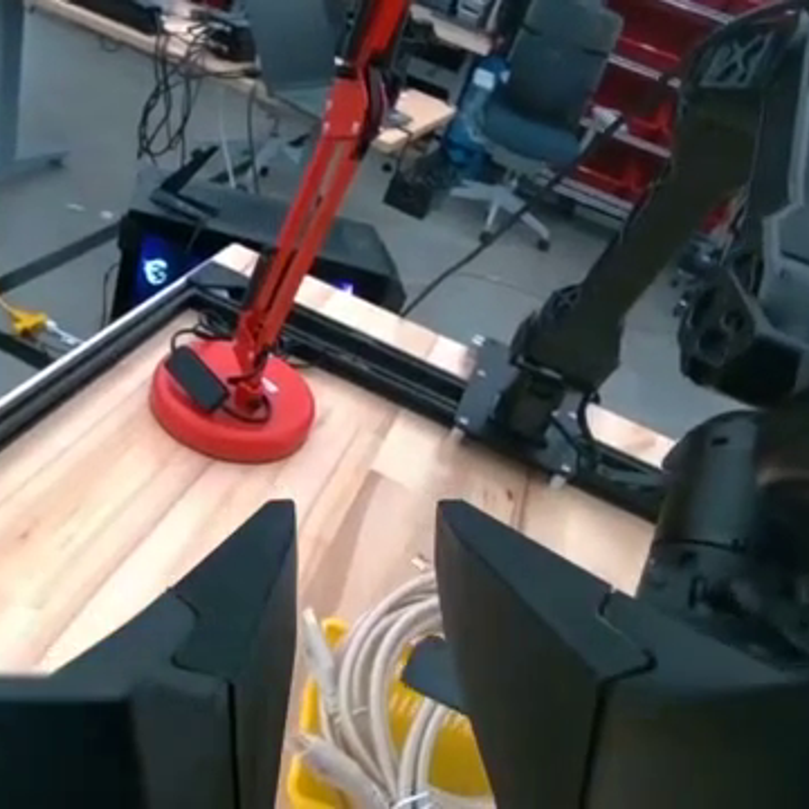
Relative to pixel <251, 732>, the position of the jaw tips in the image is higher.
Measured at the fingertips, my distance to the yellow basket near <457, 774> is 38cm.
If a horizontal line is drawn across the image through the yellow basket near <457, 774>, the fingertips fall above it.
